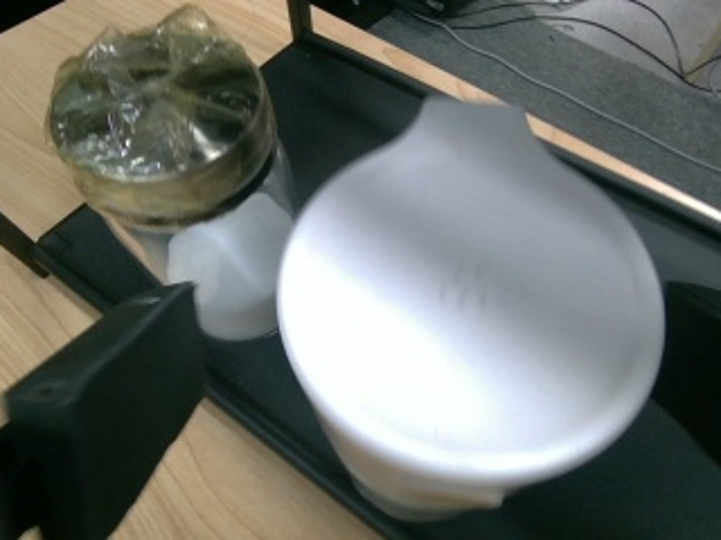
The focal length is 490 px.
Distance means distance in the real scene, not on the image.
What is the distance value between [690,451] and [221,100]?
206mm

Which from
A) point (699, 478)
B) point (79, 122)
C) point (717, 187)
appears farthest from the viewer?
point (717, 187)

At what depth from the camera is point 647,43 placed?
1.306 metres

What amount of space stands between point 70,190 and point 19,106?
0.081m

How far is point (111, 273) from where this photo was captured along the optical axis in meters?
0.225

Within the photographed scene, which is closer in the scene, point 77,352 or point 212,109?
point 77,352

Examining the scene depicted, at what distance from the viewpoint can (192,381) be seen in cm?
8.5

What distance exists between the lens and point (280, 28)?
0.333 metres

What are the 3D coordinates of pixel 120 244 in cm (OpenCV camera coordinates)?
(-11.1, -1.2, 23.2)

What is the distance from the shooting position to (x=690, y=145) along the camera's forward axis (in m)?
1.115

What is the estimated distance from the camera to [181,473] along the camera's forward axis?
0.193 metres

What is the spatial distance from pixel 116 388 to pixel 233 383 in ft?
0.454

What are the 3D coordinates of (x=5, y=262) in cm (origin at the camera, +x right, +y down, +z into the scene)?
(-17.2, -0.4, 24.5)

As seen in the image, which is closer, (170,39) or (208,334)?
(170,39)

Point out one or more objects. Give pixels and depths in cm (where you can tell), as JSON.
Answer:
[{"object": "gold-lidded jar", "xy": [165, 115], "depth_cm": 12.0}, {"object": "white-lidded jar", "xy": [472, 327]}]

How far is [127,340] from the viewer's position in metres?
0.069

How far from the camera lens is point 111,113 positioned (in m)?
0.119

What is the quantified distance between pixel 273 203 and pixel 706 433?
119 millimetres
